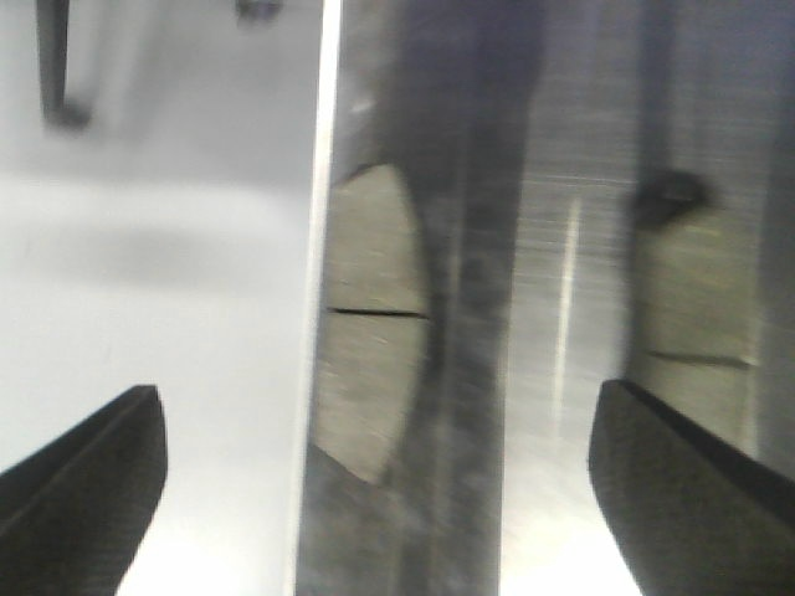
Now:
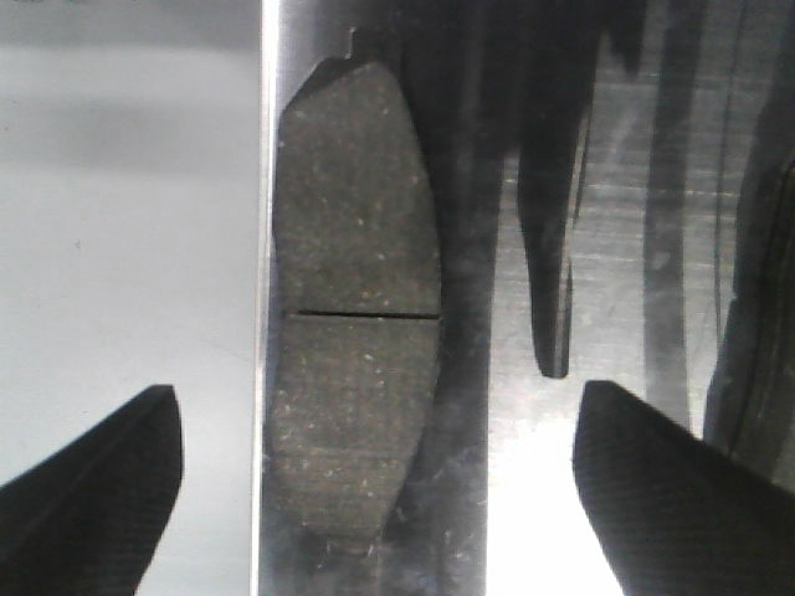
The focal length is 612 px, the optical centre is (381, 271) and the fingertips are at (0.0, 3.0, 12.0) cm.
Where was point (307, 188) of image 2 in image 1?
[344, 232]
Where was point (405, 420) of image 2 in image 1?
[405, 384]
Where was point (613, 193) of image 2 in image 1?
[530, 245]
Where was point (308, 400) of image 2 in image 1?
[341, 368]
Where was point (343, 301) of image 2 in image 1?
[364, 302]
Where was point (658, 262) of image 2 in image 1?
[562, 289]
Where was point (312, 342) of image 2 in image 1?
[345, 329]
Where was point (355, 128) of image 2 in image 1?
[373, 199]
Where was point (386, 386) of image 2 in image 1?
[392, 360]
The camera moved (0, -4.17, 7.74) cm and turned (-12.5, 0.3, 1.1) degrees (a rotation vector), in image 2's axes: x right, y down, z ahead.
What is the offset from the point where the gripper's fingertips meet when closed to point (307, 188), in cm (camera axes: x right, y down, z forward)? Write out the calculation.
Match in image 1: (344, 232)
Lens distortion: small
Corrected for the turn = (344, 232) rotated by (12.5, -0.3, -1.1) degrees = (337, 95)
Disparity in y = 95 - 188 = -93 px
Pixels from centre = 95 - 271 = -176 px
Depth = (focal length * move down - pixels from centre * move ahead) / disparity = (612 * (-4.17) - (-176) * 7.74) / (-93) = (-2552.04 - (-1362.24)) / (-93) = -1189.8 / (-93) = 12.8 cm
Right of the camera = (x - centre x) * depth / focal length = (307 - 381) * 12.8 / 612 = -1.5 cm
Down from the camera = (y - centre y) * depth / focal length = (188 - 271) * 12.8 / 612 = -1.7 cm
Offset = (right, down, depth) - fingertips = (-1.5, -1.7, 12.8) - (0.0, 3.0, 12.0) = (-1.5, -4.7, 0.8) cm
Between the fingers? no
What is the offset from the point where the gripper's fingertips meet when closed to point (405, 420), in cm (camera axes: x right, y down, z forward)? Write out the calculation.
Match in image 1: (405, 384)
Lens distortion: small
Corrected for the turn = (405, 384) rotated by (12.5, -0.3, -1.1) degrees = (402, 249)
Disparity in y = 249 - 420 = -171 px
Pixels from centre = 249 - 271 = -22 px
Depth = (focal length * move down - pixels from centre * move ahead) / disparity = (612 * (-4.17) - (-22) * 7.74) / (-171) = (-2552.04 - (-170.28)) / (-171) = -2381.76 / (-171) = 13.9 cm
Right of the camera = (x - centre x) * depth / focal length = (405 - 381) * 13.9 / 612 = 0.5 cm
Down from the camera = (y - centre y) * depth / focal length = (420 - 271) * 13.9 / 612 = 3.4 cm
Offset = (right, down, depth) - fingertips = (0.5, 3.4, 13.9) - (0.0, 3.0, 12.0) = (0.5, 0.4, 1.9) cm
Between the fingers? no
